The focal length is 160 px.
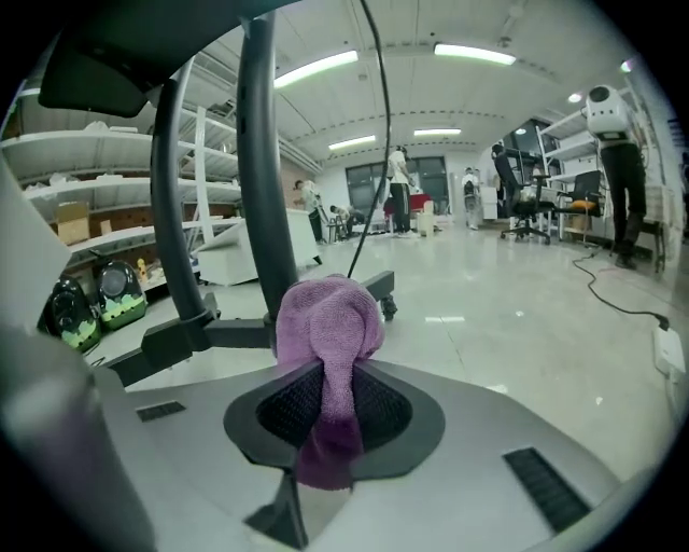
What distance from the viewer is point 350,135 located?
3548 mm

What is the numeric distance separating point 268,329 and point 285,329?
0.120 meters

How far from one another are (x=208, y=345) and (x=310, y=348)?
255 mm

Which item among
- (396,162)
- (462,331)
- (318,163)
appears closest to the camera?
(462,331)

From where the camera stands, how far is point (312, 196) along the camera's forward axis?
135.83 inches

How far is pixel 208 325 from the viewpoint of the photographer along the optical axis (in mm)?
232

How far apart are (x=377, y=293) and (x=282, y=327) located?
26.6 cm

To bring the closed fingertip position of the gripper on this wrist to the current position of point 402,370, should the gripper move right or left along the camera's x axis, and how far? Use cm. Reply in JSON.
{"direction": "right", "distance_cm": 4.2}

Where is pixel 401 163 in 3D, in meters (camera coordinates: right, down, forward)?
(1.008, -1.912, 2.307)

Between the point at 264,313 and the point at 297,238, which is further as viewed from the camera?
the point at 297,238

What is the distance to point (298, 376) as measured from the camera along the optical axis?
77 millimetres

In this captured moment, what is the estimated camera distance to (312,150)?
4.117m

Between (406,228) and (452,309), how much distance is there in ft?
8.337

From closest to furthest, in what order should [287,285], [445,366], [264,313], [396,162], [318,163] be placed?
[287,285], [445,366], [264,313], [396,162], [318,163]

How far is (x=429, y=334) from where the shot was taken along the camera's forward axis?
12.72 inches

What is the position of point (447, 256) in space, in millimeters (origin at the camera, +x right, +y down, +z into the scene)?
(759, -152, 1034)

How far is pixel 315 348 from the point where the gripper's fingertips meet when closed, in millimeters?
12

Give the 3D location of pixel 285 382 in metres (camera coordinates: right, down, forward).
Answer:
(-0.026, 0.050, 0.068)

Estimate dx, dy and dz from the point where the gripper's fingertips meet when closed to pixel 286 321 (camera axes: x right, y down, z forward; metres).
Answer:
(-0.033, -0.020, 0.008)

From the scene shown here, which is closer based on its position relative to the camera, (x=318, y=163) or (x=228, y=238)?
(x=228, y=238)

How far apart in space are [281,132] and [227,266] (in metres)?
3.898

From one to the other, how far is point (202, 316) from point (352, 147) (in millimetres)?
5698

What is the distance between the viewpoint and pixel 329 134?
11.180 feet

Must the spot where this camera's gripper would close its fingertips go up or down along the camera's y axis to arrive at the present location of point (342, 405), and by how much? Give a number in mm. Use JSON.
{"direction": "down", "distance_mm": 35}

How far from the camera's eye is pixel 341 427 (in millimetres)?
91

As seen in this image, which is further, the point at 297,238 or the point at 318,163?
the point at 318,163

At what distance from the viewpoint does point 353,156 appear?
4.657 metres
